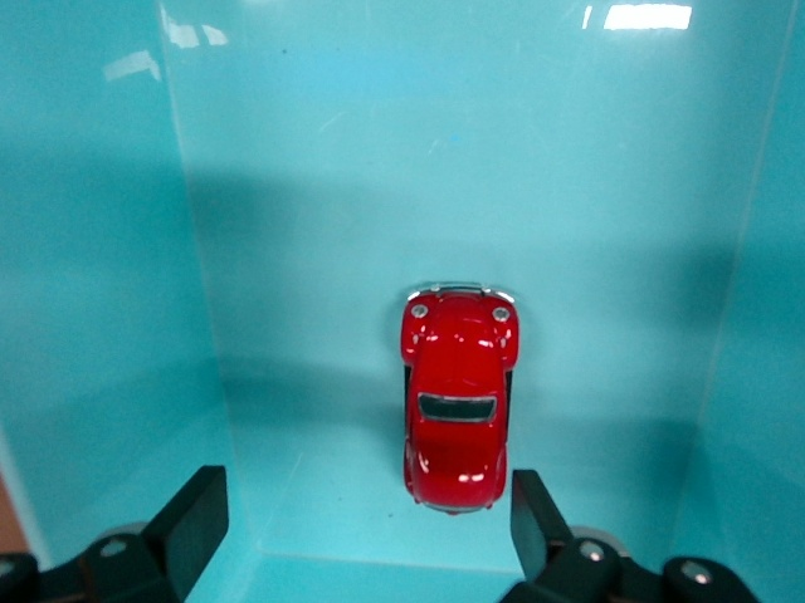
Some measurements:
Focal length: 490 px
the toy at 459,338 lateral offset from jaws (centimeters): 3.1 right
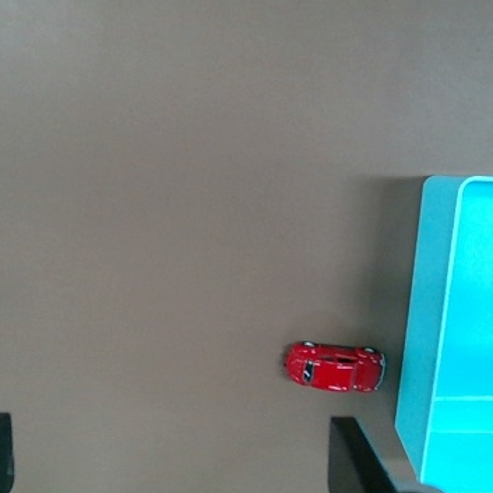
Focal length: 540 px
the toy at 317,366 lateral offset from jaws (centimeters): 12.8 right
